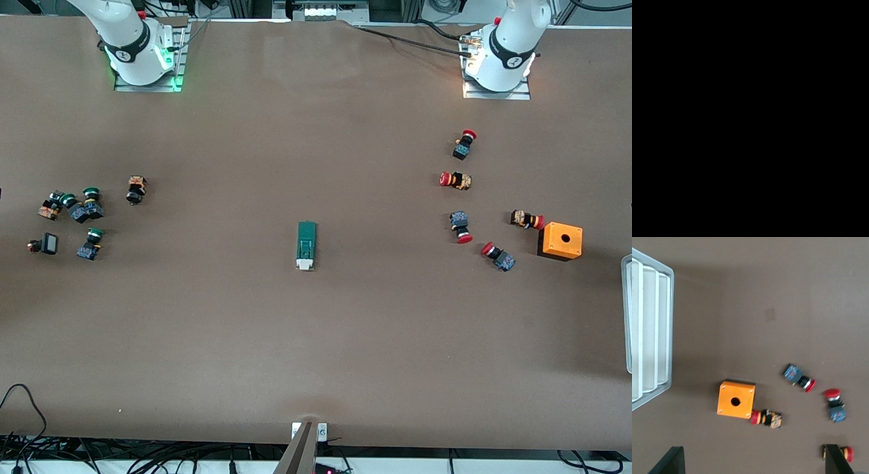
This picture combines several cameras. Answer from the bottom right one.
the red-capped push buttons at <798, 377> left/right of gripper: right
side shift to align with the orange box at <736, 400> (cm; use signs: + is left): 7.2
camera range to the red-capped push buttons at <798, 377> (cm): 57.9
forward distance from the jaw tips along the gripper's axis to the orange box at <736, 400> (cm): 38.7
